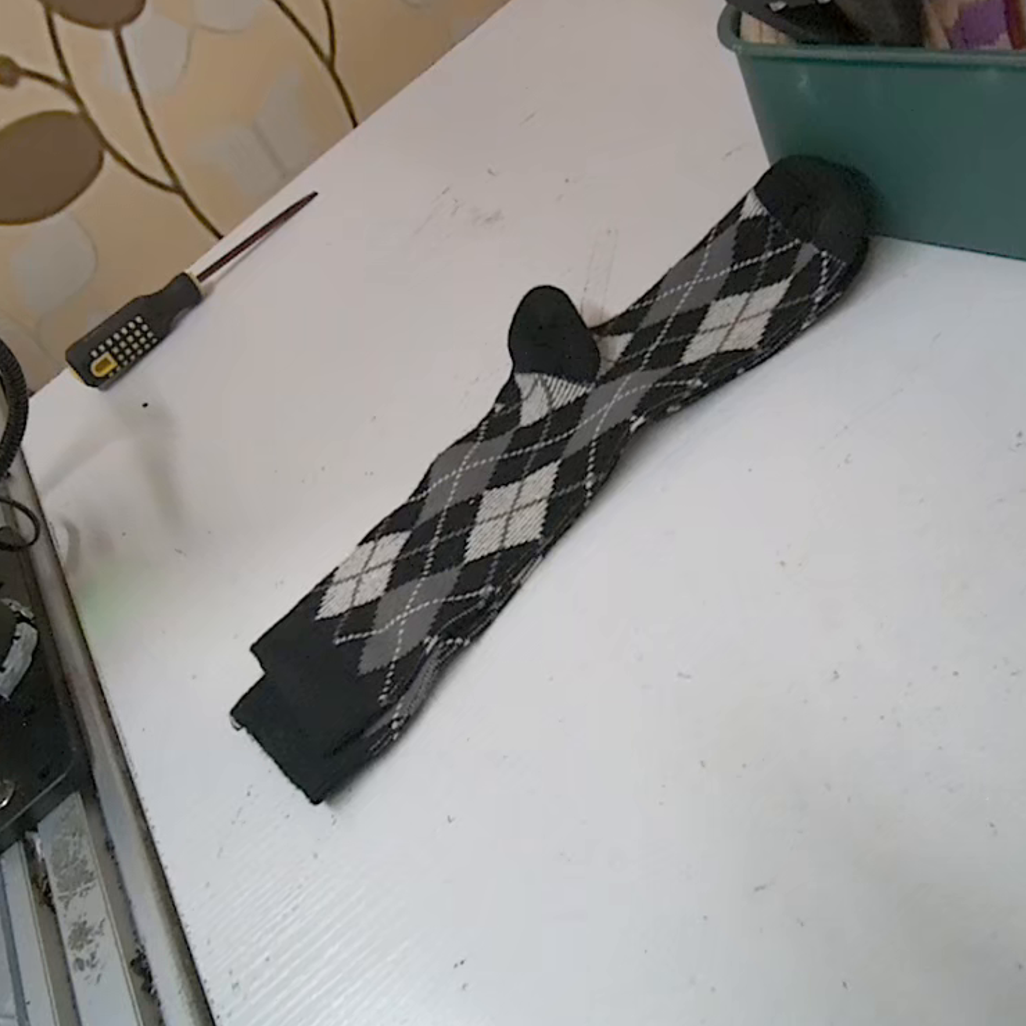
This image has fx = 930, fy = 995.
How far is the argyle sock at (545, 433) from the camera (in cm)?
35.5
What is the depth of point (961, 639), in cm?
28.2
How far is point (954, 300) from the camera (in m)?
0.354
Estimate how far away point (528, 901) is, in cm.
29.1
